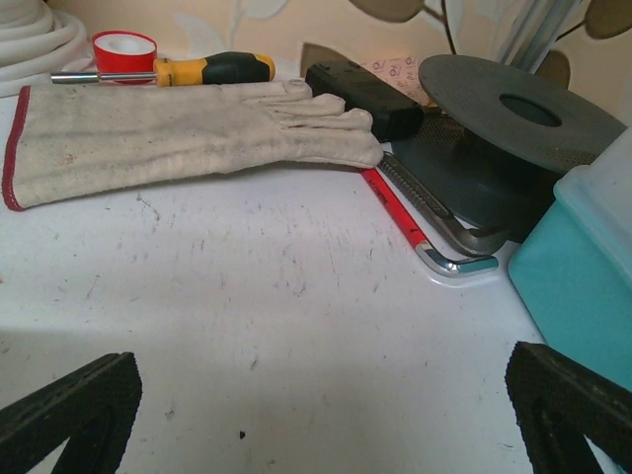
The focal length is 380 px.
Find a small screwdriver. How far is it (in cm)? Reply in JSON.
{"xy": [231, 66], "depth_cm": 32.6}
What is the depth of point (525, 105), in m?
0.33
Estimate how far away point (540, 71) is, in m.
0.43
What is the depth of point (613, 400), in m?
0.06
